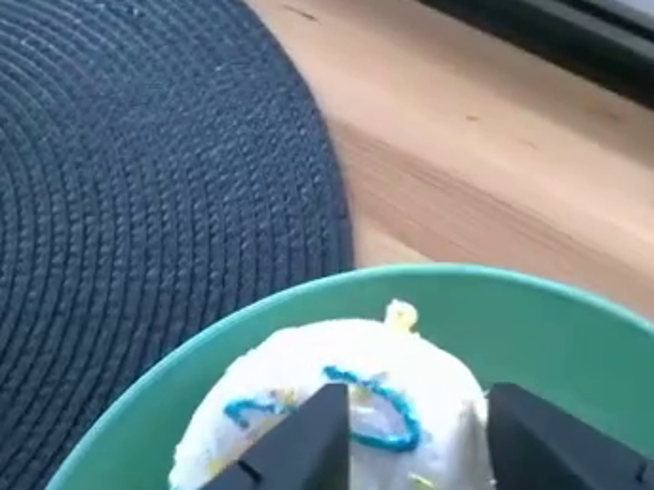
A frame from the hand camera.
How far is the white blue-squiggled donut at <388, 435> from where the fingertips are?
10 mm
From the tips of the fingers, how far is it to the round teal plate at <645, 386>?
90 mm
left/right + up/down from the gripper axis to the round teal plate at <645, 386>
65 mm right, then 26 mm down
